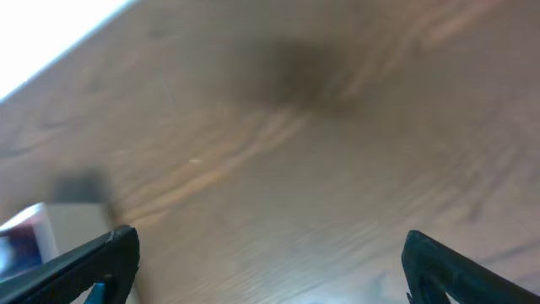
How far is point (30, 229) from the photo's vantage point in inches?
12.21

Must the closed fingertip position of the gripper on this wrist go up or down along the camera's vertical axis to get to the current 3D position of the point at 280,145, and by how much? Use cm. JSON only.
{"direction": "up", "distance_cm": 4.1}

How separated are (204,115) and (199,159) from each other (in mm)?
61

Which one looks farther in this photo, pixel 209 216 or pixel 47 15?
pixel 47 15

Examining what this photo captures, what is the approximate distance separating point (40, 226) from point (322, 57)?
0.383 metres

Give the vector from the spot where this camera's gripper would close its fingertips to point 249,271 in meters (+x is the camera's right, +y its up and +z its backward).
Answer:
(-0.021, -0.107, -0.226)

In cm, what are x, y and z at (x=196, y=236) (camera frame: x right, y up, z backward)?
(-9.0, -10.9, -34.5)

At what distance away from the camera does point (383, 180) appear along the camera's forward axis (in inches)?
11.85

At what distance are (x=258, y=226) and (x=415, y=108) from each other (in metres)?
0.226

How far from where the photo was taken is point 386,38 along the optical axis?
330 millimetres

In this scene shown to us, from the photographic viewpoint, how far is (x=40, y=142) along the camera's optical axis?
44.5 centimetres

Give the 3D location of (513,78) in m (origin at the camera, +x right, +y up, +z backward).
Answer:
(0.260, 0.077, -0.286)

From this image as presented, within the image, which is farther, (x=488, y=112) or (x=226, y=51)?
(x=226, y=51)

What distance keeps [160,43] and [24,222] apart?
29.3cm

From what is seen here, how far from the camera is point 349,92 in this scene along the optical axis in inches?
12.95

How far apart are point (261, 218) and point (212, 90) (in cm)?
18.5

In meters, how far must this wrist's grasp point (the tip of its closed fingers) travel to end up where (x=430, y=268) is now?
0.050

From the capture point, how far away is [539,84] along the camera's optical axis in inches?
10.99

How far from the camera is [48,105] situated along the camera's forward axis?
45.6 centimetres

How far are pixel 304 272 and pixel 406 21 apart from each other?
0.319 meters

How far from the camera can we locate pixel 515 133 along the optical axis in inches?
10.88

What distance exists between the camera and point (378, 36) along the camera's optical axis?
0.333 m

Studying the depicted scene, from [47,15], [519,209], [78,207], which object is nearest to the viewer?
[519,209]

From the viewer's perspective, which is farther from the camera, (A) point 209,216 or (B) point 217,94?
(B) point 217,94

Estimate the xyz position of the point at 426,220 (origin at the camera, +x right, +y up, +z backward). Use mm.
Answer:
(165, -73, -283)

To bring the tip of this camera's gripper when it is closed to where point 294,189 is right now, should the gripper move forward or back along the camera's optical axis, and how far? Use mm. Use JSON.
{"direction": "forward", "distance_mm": 230}

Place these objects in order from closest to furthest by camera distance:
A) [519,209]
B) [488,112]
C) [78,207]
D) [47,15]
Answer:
[519,209], [488,112], [78,207], [47,15]
